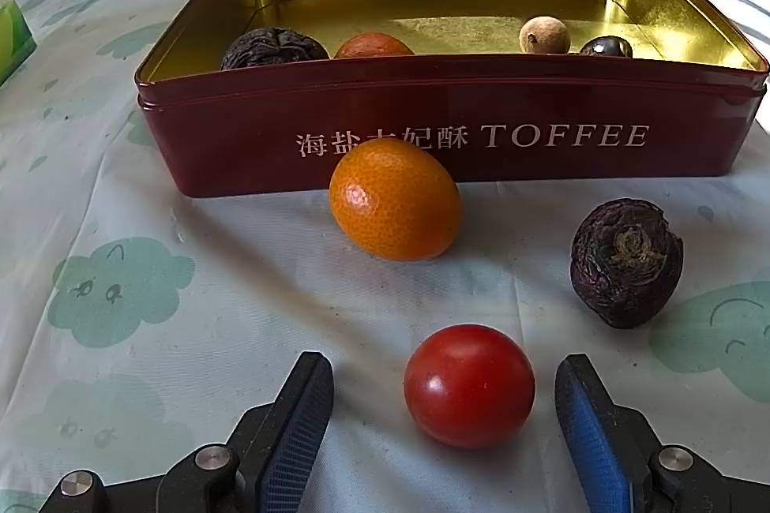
Horizontal move in the image needed to bring the dark wrinkled fruit located at [626, 252] to the red tomato located at [468, 377]: left.
In this shot, the vertical image direction of the red tomato located at [468, 377] with respect to the orange located at [393, 199] is down.
Looking at the image, the dark wrinkled fruit located at [626, 252] is positioned relative to the red tomato located at [468, 377] in this vertical direction: up.
Moving the orange located at [393, 199] over to the dark wrinkled fruit located at [626, 252] requires a horizontal shift in the frame to the right.
